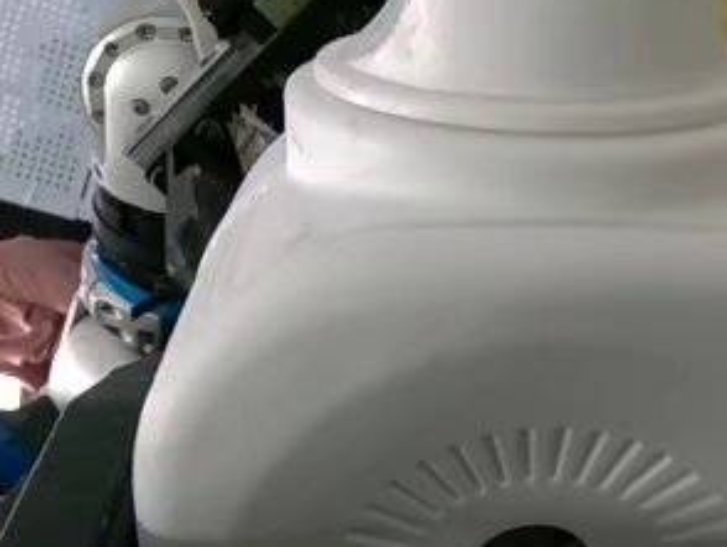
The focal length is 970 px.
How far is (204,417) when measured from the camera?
62 millimetres

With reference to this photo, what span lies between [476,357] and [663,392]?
0.041ft

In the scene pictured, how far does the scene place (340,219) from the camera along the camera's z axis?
65mm

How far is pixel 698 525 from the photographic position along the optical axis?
0.215 feet

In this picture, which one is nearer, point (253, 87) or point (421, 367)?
point (421, 367)

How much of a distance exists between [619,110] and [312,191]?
0.022 m

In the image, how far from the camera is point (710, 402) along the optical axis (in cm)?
6.1

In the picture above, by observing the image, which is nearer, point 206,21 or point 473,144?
point 473,144

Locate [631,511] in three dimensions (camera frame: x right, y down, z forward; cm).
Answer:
(1.8, 1.6, 6.6)

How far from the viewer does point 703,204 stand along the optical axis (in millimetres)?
63

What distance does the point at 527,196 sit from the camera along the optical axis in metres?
0.061

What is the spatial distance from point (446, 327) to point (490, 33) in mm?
19

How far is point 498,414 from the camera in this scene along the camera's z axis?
6.2 cm

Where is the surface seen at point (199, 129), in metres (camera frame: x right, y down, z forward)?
(-0.033, -0.029, 0.198)

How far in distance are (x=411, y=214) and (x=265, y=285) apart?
0.011 metres

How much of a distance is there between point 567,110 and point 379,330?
1.8 centimetres

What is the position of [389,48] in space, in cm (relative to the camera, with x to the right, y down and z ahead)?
(0.2, -1.6, 6.7)

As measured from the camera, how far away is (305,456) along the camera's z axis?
0.062 metres

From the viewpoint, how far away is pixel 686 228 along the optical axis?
0.061 metres

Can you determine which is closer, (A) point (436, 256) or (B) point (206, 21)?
(A) point (436, 256)
